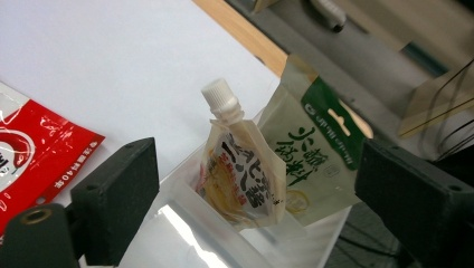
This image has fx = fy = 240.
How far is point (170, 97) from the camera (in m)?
0.327
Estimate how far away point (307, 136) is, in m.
0.224
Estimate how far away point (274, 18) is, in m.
1.558
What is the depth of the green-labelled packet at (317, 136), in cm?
21.6
